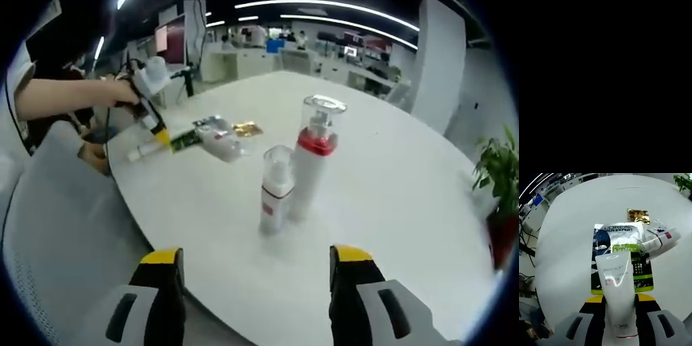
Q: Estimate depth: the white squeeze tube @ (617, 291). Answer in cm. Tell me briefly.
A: I'd estimate 9.6 cm.
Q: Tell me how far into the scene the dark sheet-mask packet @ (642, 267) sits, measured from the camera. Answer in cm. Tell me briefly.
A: I'd estimate 13.4 cm.
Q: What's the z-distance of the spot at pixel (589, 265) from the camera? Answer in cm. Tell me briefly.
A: Somewhere near 15.7 cm.
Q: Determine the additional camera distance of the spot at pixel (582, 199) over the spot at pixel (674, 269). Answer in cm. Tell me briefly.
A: About 15.3 cm.
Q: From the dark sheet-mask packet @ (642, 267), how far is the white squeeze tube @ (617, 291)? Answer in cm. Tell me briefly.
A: It's about 7.3 cm.
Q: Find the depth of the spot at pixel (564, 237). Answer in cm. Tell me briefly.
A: I'd estimate 20.0 cm.
